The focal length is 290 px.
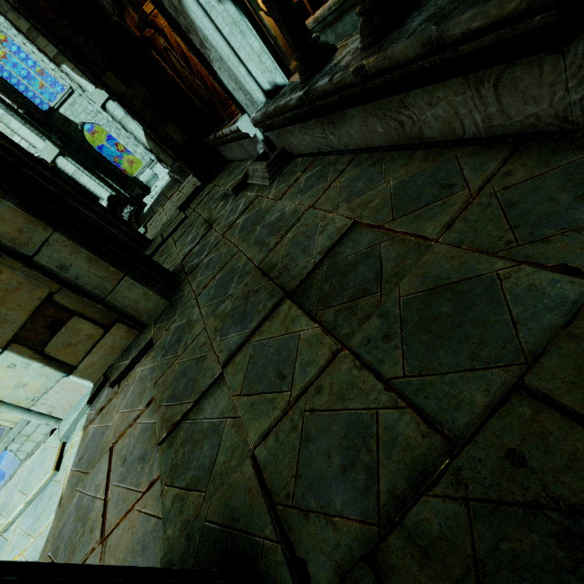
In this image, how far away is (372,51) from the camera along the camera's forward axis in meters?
1.89

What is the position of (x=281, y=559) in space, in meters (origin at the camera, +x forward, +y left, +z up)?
(1.22, 0.04, -1.12)

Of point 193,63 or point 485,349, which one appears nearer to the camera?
point 485,349

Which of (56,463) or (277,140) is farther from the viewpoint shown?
(277,140)

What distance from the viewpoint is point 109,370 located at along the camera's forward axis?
4359 mm

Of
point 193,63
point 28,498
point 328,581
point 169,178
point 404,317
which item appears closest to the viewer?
point 328,581

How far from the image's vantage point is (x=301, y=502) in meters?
1.33

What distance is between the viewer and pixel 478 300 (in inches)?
51.6

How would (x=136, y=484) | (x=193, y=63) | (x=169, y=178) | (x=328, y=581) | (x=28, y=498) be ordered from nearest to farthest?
1. (x=328, y=581)
2. (x=136, y=484)
3. (x=28, y=498)
4. (x=193, y=63)
5. (x=169, y=178)

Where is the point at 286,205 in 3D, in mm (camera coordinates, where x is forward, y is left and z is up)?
(3371, 68, 996)

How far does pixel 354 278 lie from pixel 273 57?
3079mm

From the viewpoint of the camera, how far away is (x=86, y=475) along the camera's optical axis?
2959 mm

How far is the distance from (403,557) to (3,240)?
14.4 ft

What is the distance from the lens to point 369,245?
209 cm

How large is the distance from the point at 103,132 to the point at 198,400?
3481 cm

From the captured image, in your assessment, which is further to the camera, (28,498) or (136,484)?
(28,498)

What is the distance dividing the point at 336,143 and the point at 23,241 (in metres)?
3.61

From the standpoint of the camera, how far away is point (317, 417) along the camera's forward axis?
60.4 inches

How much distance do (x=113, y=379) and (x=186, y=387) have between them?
1967 mm

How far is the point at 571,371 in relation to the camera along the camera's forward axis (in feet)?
3.08

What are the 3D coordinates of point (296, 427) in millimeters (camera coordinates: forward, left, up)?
(1584, -22, -735)

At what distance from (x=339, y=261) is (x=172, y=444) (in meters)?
1.91

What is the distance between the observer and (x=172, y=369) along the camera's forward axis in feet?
9.52
